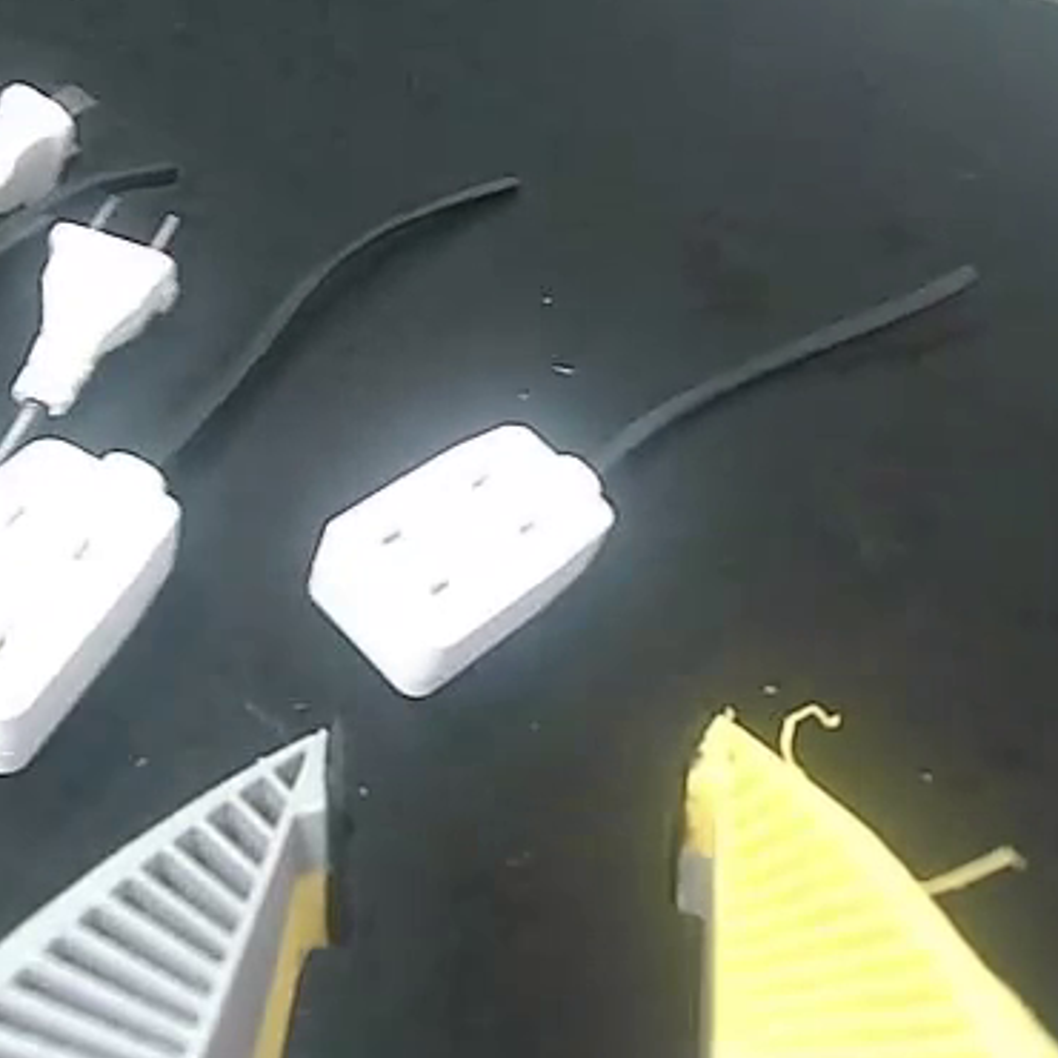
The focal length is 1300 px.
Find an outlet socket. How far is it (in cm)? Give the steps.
Pixel: (461, 559)
Opposite edges: (406, 473), (519, 624)
Size in the image = sqrt((519 - 406)^2 + (624 - 473)^2) = 189 px
Actual size: about 3.2 cm
Distance = focal length * actual size / size in the image = 1300 * 3.2 / 189 = 22.0 cm
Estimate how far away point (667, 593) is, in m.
0.248
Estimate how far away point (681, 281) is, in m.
0.303
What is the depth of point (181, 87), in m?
0.301
